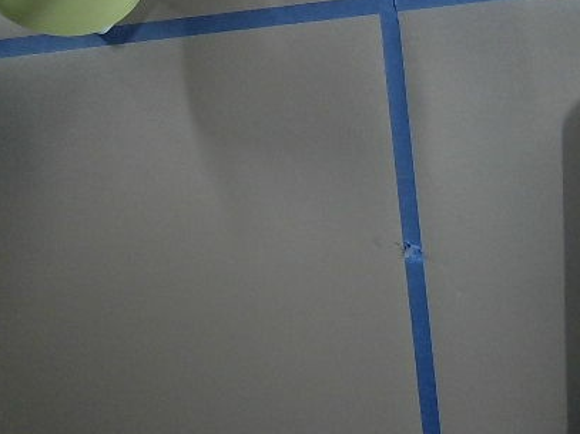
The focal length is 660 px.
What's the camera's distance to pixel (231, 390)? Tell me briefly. Pixel (231, 390) lies at roughly 37.5 cm from the camera.
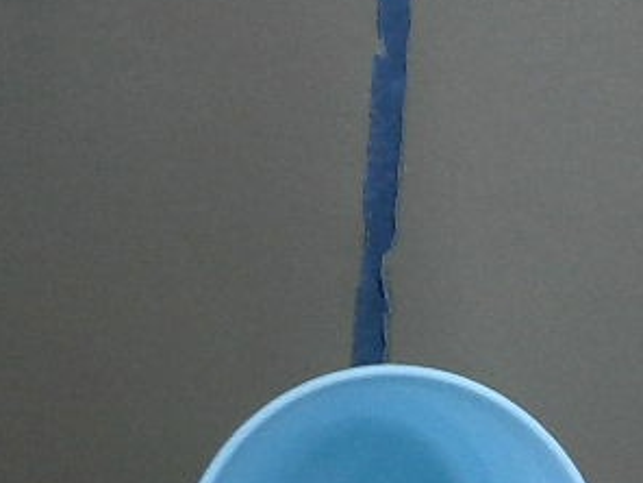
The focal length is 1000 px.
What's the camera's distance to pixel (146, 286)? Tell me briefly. Pixel (146, 286) lies at roughly 26.6 cm from the camera.
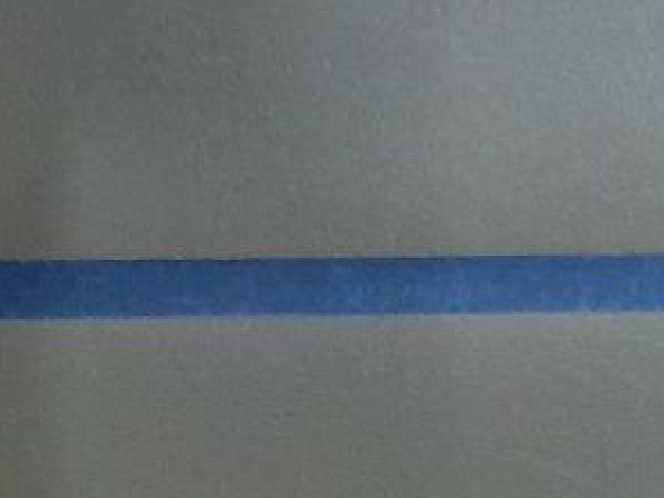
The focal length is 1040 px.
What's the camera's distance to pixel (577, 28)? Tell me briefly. Pixel (577, 28) lies at roughly 18.8 cm from the camera.
